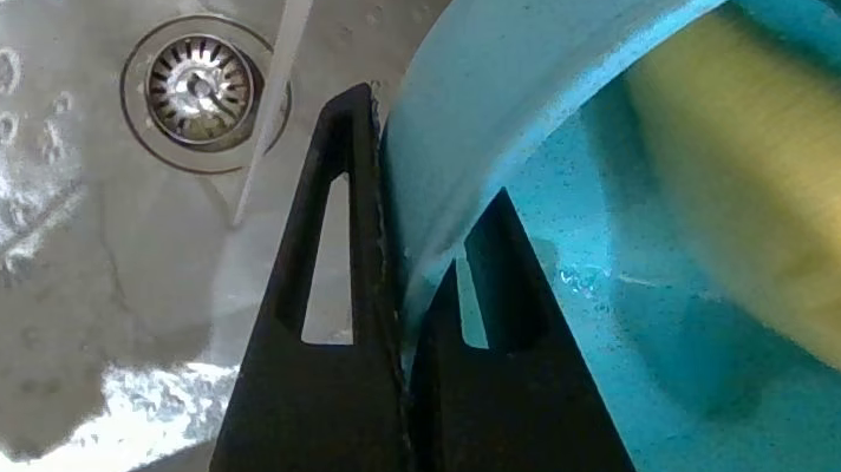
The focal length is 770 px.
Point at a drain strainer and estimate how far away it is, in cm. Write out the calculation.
Pixel: (190, 89)
Opposite edges: (175, 165), (206, 16)
Apparent size = √((206 - 175)² + (165 - 16)²) = 152 px
Physical size ≈ 10.9 cm
Distance from the camera = focal length × physical size / apparent size = 770 × 10.9 / 152 = 55.2 cm
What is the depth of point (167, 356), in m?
0.474
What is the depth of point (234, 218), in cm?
50.8
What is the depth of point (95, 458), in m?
0.446
